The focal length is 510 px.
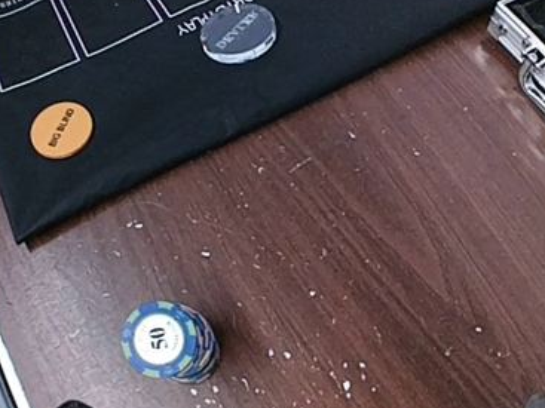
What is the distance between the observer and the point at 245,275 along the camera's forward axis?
31.7cm

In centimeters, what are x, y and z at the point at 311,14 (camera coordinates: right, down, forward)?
(3.1, -15.4, 38.9)

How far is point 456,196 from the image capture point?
33.2 centimetres

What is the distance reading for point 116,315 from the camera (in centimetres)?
30.9

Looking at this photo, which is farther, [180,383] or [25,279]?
[25,279]

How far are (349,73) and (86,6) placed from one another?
0.789 feet

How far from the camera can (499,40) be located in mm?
371

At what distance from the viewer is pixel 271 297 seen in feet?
1.02

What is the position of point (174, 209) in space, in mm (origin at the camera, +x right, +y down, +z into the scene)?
(-66, 4, 336)

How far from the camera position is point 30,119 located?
0.35m

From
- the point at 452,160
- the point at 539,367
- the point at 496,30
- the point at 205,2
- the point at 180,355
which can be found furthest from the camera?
the point at 205,2

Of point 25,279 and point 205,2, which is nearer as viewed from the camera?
point 25,279

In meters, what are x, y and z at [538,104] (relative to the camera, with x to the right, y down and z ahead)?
(0.210, -0.076, 0.354)

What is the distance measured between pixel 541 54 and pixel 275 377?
301 mm

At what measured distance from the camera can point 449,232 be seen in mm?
322

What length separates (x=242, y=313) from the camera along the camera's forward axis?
12.12 inches

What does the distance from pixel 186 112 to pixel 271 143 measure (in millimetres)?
66

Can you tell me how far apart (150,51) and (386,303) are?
0.857ft

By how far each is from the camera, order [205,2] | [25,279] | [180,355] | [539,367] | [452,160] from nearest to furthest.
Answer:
[180,355]
[539,367]
[25,279]
[452,160]
[205,2]

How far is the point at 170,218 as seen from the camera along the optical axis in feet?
1.09

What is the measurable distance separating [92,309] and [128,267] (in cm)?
3.7

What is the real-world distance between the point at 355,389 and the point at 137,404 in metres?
0.13

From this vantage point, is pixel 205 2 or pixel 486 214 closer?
pixel 486 214
